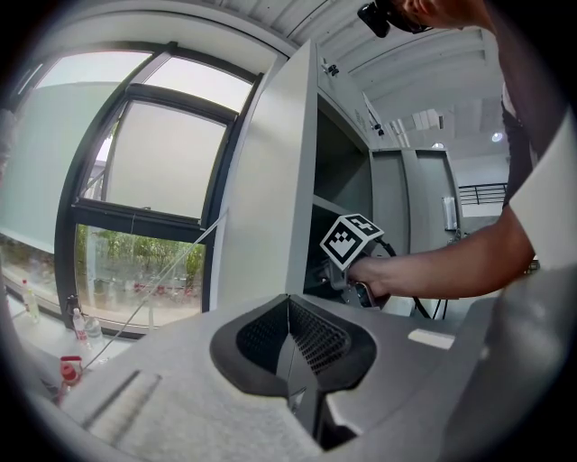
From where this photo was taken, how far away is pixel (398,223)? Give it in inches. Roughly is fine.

12 inches.

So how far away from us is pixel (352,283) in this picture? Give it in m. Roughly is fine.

Roughly 0.22 meters.

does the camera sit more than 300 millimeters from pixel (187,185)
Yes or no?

yes

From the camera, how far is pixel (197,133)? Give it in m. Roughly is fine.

Pixel (197,133) sits about 0.68 meters away.

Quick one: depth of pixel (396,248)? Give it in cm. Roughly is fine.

The camera is 30 centimeters from pixel (396,248).

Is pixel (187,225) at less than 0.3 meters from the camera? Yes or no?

no

